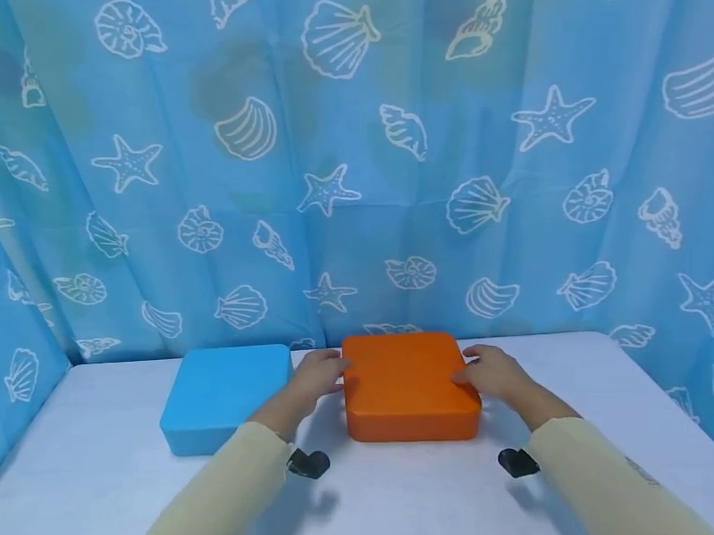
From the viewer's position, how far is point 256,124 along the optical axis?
2.007 feet

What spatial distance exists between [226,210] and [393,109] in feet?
0.990

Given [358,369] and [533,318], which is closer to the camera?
[358,369]

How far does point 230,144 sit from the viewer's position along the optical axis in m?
0.630

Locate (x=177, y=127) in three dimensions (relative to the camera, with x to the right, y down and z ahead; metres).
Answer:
(-0.259, -0.225, 0.612)

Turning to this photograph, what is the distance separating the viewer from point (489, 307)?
0.807 meters

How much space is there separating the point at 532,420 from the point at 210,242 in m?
0.529

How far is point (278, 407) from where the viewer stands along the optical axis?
1.687 feet

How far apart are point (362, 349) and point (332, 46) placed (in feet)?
1.599

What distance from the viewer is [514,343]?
0.832 meters

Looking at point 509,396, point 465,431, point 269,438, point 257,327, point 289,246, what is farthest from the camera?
point 257,327

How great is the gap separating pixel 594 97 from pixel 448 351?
0.442 m

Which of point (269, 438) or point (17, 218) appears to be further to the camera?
point (17, 218)

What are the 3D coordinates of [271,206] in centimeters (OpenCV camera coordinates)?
(-13.4, -10.6, 68.4)

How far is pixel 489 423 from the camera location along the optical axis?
26.89 inches

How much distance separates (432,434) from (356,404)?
0.113 meters

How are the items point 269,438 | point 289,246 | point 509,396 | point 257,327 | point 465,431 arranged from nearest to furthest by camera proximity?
point 269,438 < point 509,396 < point 465,431 < point 289,246 < point 257,327

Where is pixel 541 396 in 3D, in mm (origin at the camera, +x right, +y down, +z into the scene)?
(205, 163, 537)

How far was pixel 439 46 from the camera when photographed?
58.3cm

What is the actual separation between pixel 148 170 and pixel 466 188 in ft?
1.557

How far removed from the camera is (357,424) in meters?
0.632

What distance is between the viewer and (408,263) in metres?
0.752

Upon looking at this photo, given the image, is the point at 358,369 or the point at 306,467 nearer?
the point at 306,467
